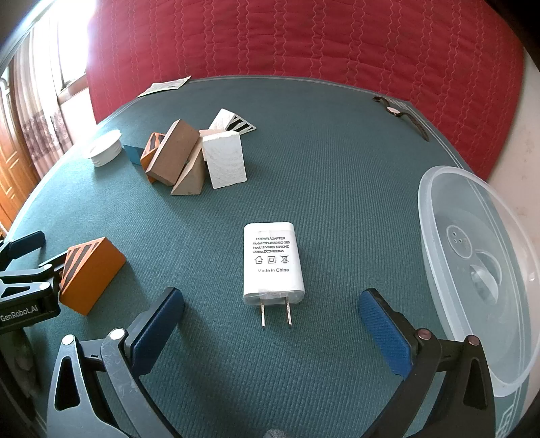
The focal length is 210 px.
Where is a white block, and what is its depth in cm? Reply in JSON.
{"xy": [222, 148], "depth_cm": 15.0}
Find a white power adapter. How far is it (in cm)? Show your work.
Location: (272, 271)
Edge pixels: (244, 276), (301, 274)
Apparent size = √((301 − 244)² + (276 − 274)²) = 57 px
Actual size ≈ 2.8 cm
Depth = focal length × actual size / apparent size = 210 × 2.8 / 57 = 10.3 cm
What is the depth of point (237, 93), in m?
0.328
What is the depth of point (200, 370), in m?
0.084
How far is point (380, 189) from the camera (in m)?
0.168
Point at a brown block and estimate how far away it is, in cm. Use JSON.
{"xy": [165, 166], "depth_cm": 15.3}
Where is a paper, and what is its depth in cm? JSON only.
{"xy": [173, 84], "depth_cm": 41.8}
